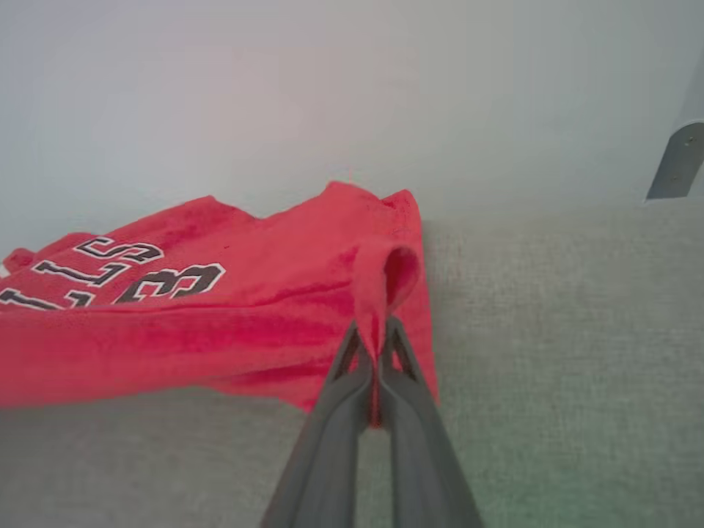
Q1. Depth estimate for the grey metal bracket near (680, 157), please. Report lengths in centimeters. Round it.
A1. Maybe 36 centimeters.

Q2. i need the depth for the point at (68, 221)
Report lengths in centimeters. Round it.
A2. Looks like 62 centimeters.

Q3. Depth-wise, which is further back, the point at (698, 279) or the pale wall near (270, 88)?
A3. The pale wall near (270, 88) is the farther one.

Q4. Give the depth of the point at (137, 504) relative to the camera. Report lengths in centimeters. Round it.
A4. 17 centimeters from the camera.

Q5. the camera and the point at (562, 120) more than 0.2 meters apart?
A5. Yes.

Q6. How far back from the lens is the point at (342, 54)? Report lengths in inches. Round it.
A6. About 13 inches from the camera.

